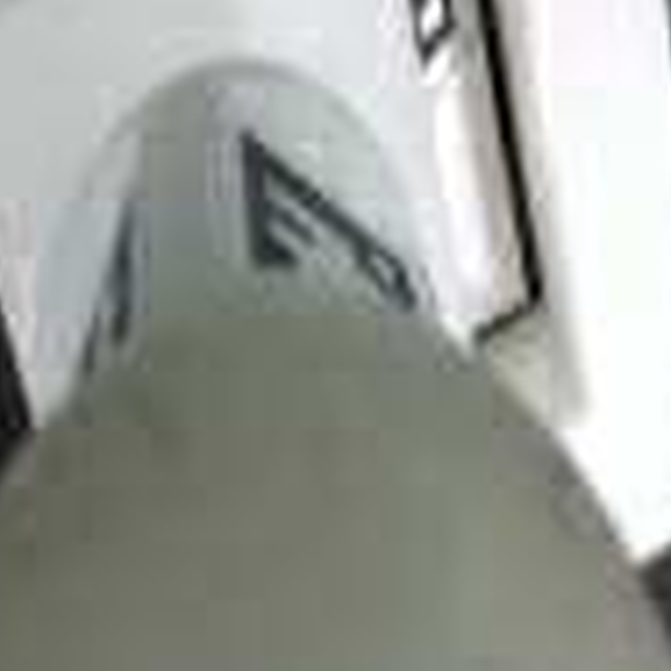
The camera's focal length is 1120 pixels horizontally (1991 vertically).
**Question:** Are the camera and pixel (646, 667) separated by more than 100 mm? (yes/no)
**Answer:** No.

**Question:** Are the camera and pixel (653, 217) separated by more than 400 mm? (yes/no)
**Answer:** No.

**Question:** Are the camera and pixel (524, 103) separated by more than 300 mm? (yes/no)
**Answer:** No.

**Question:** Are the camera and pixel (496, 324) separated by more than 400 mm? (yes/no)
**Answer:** No.

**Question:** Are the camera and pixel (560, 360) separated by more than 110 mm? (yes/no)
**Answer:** Yes.

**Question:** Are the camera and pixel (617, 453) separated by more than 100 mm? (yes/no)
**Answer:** Yes.

